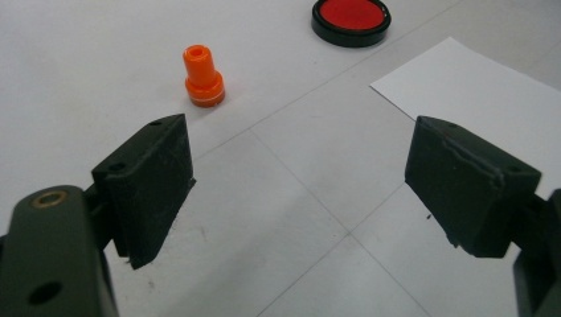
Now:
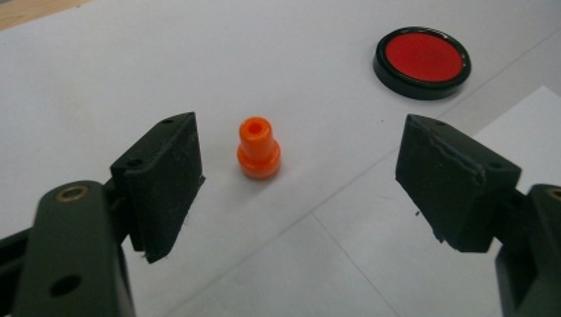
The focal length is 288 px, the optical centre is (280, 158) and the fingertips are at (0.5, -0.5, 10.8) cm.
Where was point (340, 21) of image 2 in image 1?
out of view
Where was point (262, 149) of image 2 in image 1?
[205, 73]
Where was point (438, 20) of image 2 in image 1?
out of view
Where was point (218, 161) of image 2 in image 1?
[170, 95]
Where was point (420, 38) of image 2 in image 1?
out of view
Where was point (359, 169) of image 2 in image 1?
[292, 97]
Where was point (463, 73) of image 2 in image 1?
[385, 22]
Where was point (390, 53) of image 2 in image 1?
[324, 10]
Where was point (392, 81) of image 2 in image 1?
[325, 32]
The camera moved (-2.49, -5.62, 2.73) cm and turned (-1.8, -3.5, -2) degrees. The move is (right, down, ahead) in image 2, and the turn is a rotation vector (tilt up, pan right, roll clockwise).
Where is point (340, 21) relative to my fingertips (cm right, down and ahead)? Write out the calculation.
Same point in image 1: out of view, so can't triangulate
Estimated depth ~ 25.2 cm
Right of the camera = (x - centre x) * depth / focal length = (340 - 280) * 25.2 / 288 = 5.2 cm
Down from the camera = (y - centre y) * depth / focal length = (21 - 158) * 25.2 / 288 = -12.0 cm
From the fingertips = (right, down, depth) - fingertips = (5.2, -12.0, 25.2) - (0.5, -0.5, 10.8) = (4.7, -11.5, 14.4) cm
If I closed now, would that point be between the fingertips? no
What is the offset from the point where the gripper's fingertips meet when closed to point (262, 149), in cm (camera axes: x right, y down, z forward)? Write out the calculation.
Same point in image 1: (205, 73)
Lens distortion: small
Corrected for the turn = (205, 73) rotated by (1.8, 3.5, 2) degrees = (226, 62)
Shift in y = 62 - 149 = -87 px
Pixels from centre = 62 - 158 = -96 px
Depth = (focal length * move down - pixels from centre * move ahead) / shift = (288 * (-5.62) - (-96) * 2.73) / (-87) = (-1618.56 - (-262.08)) / (-87) = -1356.48 / (-87) = 15.6 cm
Right of the camera = (x - centre x) * depth / focal length = (262 - 280) * 15.6 / 288 = -1.0 cm
Down from the camera = (y - centre y) * depth / focal length = (149 - 158) * 15.6 / 288 = -0.5 cm
From the fingertips = (right, down, depth) - fingertips = (-1.0, -0.5, 15.6) - (0.5, -0.5, 10.8) = (-1.5, 0.0, 4.8) cm
If I closed now, would that point be between the fingertips? no
